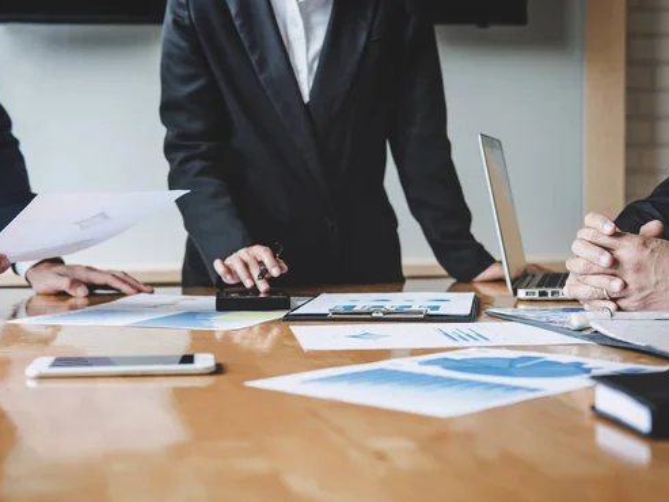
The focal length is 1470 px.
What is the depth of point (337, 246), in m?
1.958
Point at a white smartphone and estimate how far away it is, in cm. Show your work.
Position in the image: (121, 365)
Endpoints: (26, 368), (215, 364)
Span in the image = sqrt((215 - 26)^2 + (368 - 364)^2) = 189 px
Actual span: about 15.4 cm
Distance from the camera = focal length * actual span / span in the image = 1470 * 15.4 / 189 = 119.8 cm
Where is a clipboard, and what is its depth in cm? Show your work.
Position in the image: (388, 308)
Endpoints: (282, 318), (478, 305)
Span in the image = sqrt((478 - 282)^2 + (318 - 305)^2) = 196 px
Actual span: about 20.3 cm
Distance from the camera = focal length * actual span / span in the image = 1470 * 20.3 / 196 = 152.2 cm
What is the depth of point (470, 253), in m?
1.928
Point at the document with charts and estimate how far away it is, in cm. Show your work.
Position in the image: (449, 381)
Endpoints: (250, 385), (665, 369)
Span in the image = sqrt((665 - 250)^2 + (385 - 369)^2) = 415 px
Actual span: about 32.7 cm
Distance from the camera = focal length * actual span / span in the image = 1470 * 32.7 / 415 = 115.8 cm
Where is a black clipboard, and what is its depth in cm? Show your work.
Position in the image: (383, 315)
Endpoints: (282, 318), (476, 315)
Span in the image = sqrt((476 - 282)^2 + (318 - 315)^2) = 194 px
Actual span: about 19.3 cm
Distance from the camera = focal length * actual span / span in the image = 1470 * 19.3 / 194 = 146.2 cm
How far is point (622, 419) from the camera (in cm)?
102.9
